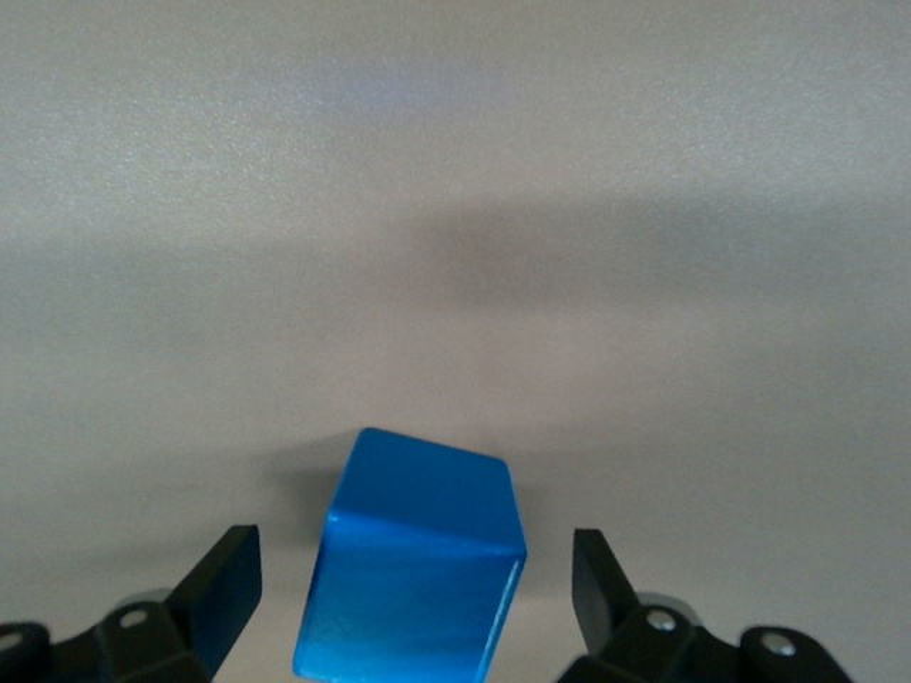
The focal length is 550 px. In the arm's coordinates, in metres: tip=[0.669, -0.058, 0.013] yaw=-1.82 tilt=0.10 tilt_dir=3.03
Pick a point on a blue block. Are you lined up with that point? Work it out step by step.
Blue block: pixel (422, 548)
Going straight down, the gripper lands at: (422, 544)
Offset right in the picture ≈ 0.002 m
Offset up in the picture ≈ 0.017 m
Picture right, in the arm's axes = (cos(yaw), sin(yaw)) = (cos(-1.82), sin(-1.82)) = (-0.247, -0.969)
Picture up, in the arm's axes = (-sin(yaw), cos(yaw)) = (0.969, -0.247)
Move = offset right × picture right + offset up × picture up = 0.002 × (-0.247, -0.969) + 0.017 × (0.969, -0.247) = (0.016, -0.006) m
New position = tip + move = (0.669, -0.058) + (0.016, -0.006) = (0.685, -0.064) m
Length of the move = √(0.016² + (-0.006)²) = 0.017 m
Lined up (within 0.02 m)? 0.017 < 0.02, so yes
